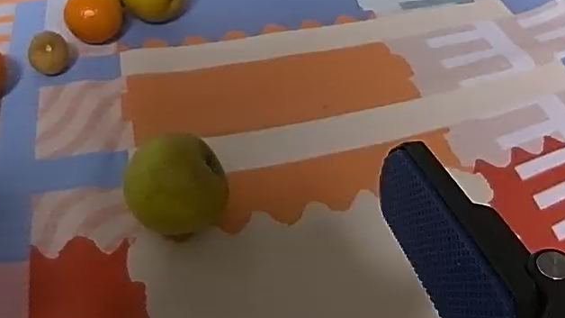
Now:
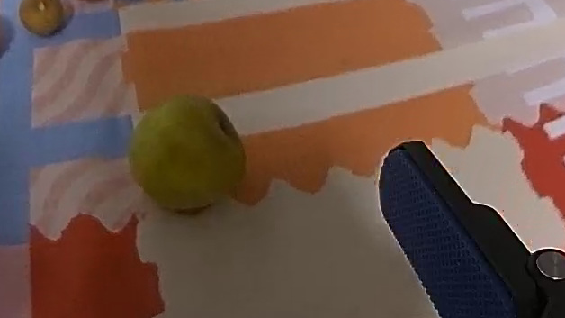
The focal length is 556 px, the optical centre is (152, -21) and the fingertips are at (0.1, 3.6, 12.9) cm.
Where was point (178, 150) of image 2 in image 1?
[166, 181]
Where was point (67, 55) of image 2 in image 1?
[71, 94]
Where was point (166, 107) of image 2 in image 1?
[157, 142]
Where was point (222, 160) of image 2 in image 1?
[207, 192]
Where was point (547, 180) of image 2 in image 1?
[516, 218]
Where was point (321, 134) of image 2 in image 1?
[301, 172]
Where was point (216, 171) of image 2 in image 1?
[202, 202]
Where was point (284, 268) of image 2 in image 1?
[262, 290]
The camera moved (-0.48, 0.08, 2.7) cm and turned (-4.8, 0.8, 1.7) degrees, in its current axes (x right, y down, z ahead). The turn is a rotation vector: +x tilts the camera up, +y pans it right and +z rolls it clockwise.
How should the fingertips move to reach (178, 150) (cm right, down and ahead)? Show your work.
Match in image 1: (166, 181)
Lens distortion: too large to triangulate
Estimated depth ≈ 21.2 cm
Right of the camera ≈ 1.0 cm
Down from the camera ≈ 6.7 cm
Offset = (right, down, depth) − fingertips = (1.0, 6.7, 21.2) − (0.1, 3.6, 12.9) = (0.9, 3.1, 8.3) cm
Between the fingers? no
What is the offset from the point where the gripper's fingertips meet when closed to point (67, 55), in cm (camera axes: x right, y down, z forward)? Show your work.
Match in image 1: (71, 94)
Lens distortion: small
With the camera's turn undone = (71, 94) rotated by (4.8, -0.8, -1.7) degrees = (67, 49)
Shift in y = 49 − 55 = -6 px, too small to triangulate
Estimated depth ≈ 31.7 cm
Right of the camera = (x − centre x) × depth ÷ focal length = (67 − 152) × 31.7 ÷ 556 = -4.8 cm
Down from the camera = (y − centre y) × depth ÷ focal length = (55 − (-21)) × 31.7 ÷ 556 = 4.3 cm
Offset = (right, down, depth) − fingertips = (-4.8, 4.3, 31.7) − (0.1, 3.6, 12.9) = (-4.9, 0.7, 18.8) cm
Between the fingers? no
